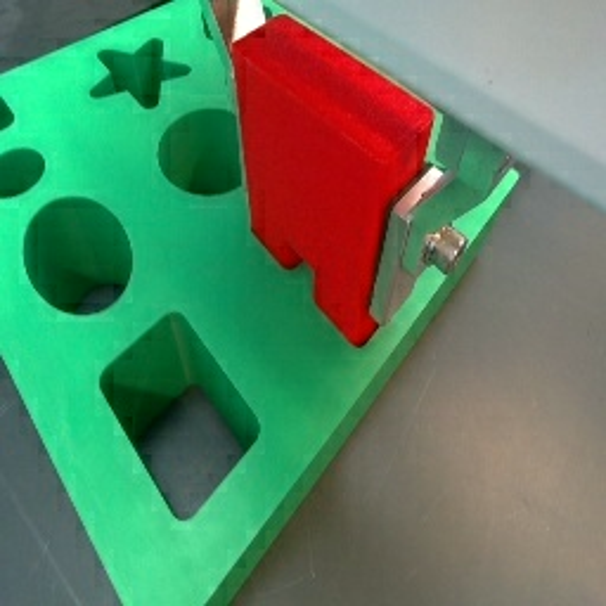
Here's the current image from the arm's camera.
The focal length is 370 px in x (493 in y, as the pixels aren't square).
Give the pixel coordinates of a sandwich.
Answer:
Can't see any sandwich.
Give an estimate of the distance between the green board at <143, 510> and pixel <479, 443>.
Answer:
Approx. 15.8 cm.
